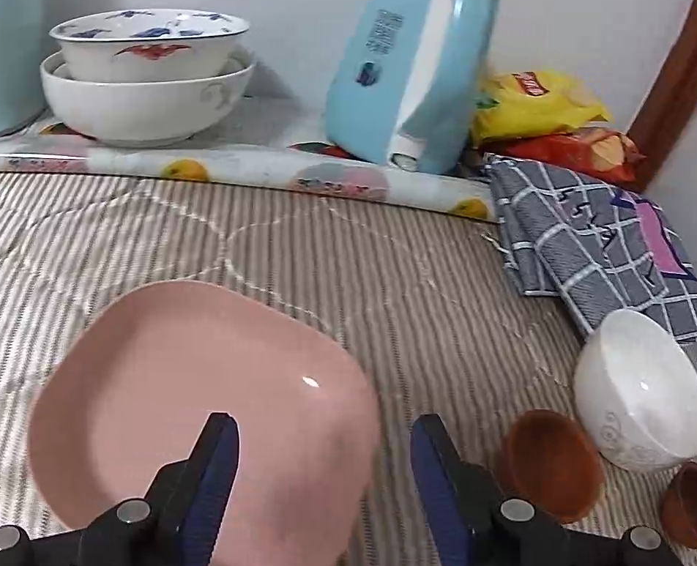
Of the surface at (x=199, y=427) and the surface at (x=419, y=211), which is a longer way from the camera?
A: the surface at (x=199, y=427) B: the surface at (x=419, y=211)

B

How far into the scene is the surface at (x=326, y=388), counting from the camera?
A: 11.8 cm B: 22.0 cm C: 6.3 cm D: 41.1 cm

B

Depth reading at the surface at (x=683, y=447)?
A: 6.2 cm B: 23.3 cm C: 12.0 cm

B

I want the one farther from the camera, the surface at (x=659, y=147) or the surface at (x=372, y=542).
A: the surface at (x=372, y=542) B: the surface at (x=659, y=147)

B

Does the surface at (x=299, y=365) sit beyond the 60 cm mark from the camera?
A: Yes B: No

B

